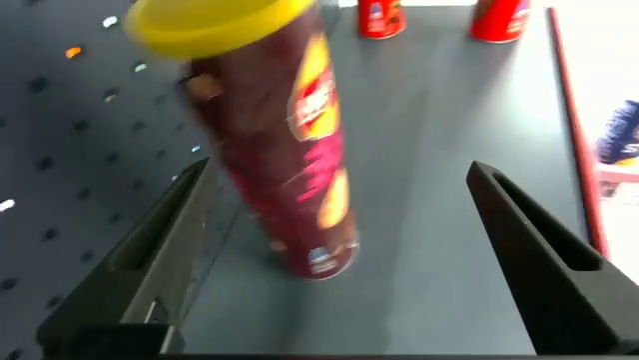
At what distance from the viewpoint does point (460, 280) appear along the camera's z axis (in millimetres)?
241

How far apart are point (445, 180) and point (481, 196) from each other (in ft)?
0.626

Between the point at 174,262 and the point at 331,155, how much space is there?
0.331 feet

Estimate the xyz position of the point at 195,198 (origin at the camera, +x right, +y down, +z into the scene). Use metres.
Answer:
(-0.040, 0.004, 0.105)

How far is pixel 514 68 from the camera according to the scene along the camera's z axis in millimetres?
370

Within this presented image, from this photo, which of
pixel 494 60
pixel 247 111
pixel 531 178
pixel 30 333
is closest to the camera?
pixel 247 111

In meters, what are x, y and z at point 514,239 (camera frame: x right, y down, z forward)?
(0.057, 0.015, 0.096)

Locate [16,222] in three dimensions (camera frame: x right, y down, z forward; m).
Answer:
(-0.149, 0.017, 0.160)

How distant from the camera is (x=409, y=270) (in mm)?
254

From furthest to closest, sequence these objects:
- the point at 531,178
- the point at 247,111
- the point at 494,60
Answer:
the point at 494,60 → the point at 531,178 → the point at 247,111

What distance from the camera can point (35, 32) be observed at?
154 millimetres

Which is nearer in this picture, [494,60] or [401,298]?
[401,298]

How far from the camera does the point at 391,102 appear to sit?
0.377 metres

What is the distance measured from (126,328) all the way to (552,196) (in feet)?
0.999

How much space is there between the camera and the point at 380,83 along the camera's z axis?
0.404 meters

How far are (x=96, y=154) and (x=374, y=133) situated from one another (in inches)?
9.97

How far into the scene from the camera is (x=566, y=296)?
7.5 cm

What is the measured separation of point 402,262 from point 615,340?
19.8cm

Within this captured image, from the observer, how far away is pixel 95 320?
65 mm

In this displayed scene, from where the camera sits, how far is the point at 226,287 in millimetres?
278

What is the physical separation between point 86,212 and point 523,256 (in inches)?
8.59

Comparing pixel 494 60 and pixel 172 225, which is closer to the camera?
pixel 172 225

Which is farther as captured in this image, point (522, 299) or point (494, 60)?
point (494, 60)
